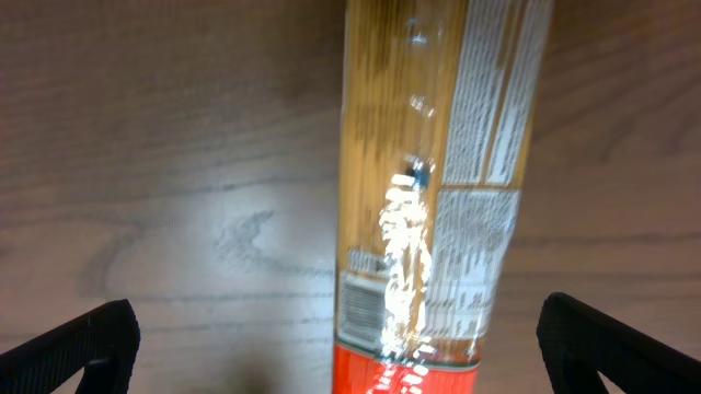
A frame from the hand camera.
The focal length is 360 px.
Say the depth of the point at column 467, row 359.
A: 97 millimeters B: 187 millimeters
B
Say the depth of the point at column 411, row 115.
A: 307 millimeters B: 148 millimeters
B
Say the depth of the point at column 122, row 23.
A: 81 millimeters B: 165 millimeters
B
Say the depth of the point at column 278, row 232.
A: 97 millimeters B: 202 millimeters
B
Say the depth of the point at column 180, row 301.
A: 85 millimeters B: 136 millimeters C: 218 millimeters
C
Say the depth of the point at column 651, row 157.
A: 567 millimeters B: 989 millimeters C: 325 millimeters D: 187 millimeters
D
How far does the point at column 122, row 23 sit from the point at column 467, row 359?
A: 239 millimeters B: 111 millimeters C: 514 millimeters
A
